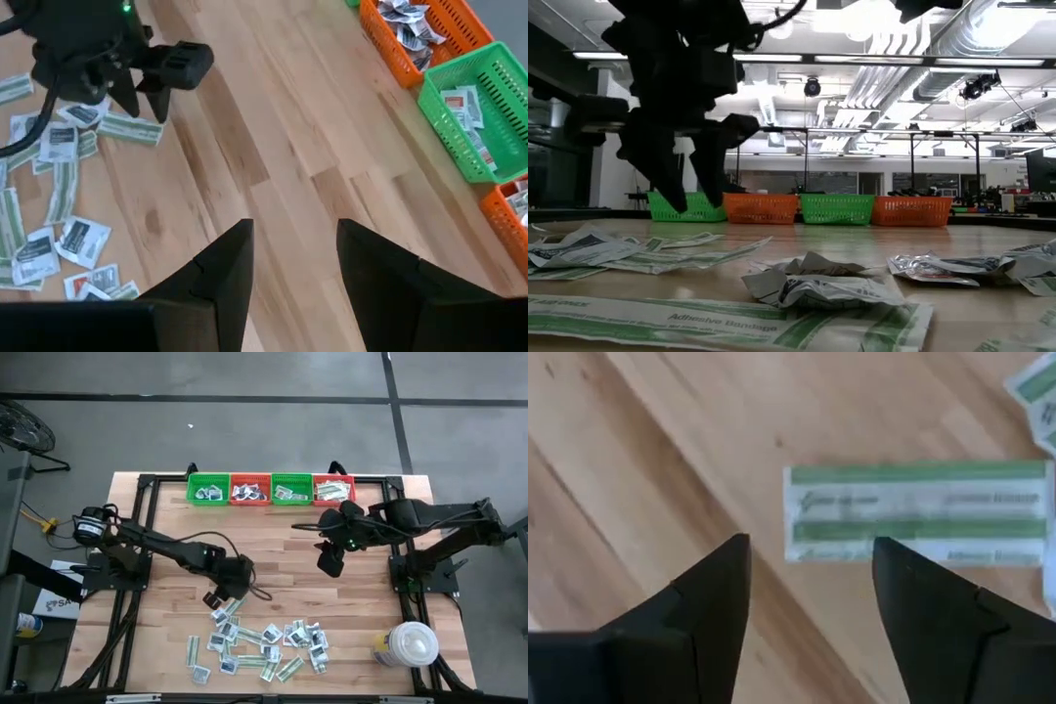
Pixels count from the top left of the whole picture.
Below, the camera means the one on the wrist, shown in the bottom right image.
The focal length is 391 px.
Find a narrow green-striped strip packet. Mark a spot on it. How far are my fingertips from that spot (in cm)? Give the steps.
Where the fingertips would meet: at (820, 559), depth ≈ 11.0 cm
Narrow green-striped strip packet: at (919, 512), depth ≈ 13.1 cm
Forward = object depth - fingertip depth = 13.1 - 11.0 = 2.1 cm
Right of the fingertips ≈ 3.5 cm
Down from the fingertips ≈ -1.2 cm
Total distance = √(forward² + right² + down²) = √(2.1² + 3.5² + (-1.2)²) = 4.3 cm
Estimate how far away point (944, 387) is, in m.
0.131
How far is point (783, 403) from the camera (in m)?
0.138
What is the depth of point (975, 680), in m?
0.062
